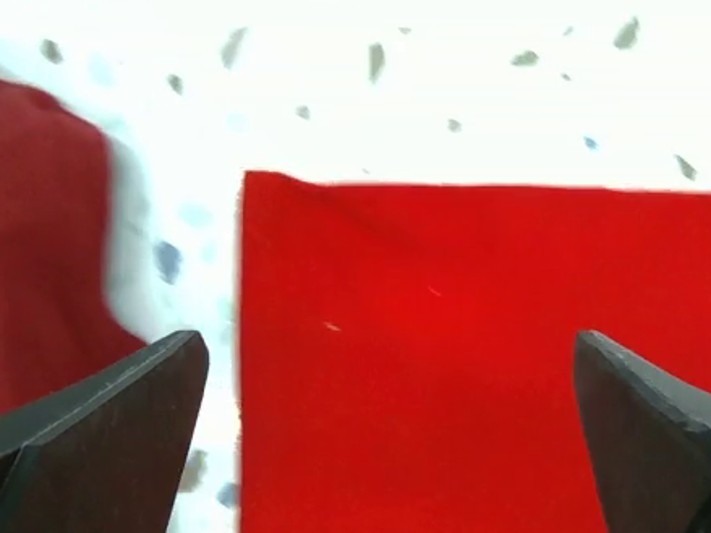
camera-to-spot at (459, 28) distance	32.4 centimetres.
true distance the spot at (83, 25) to the spot at (635, 167)	29.8 centimetres.
camera range to the spot at (635, 167)	32.0 centimetres.
distance from camera to the spot at (46, 49)	33.6 centimetres.
est. distance the spot at (46, 49) to the spot at (459, 28)	21.4 centimetres.
range to the spot at (504, 504)	32.5 centimetres.
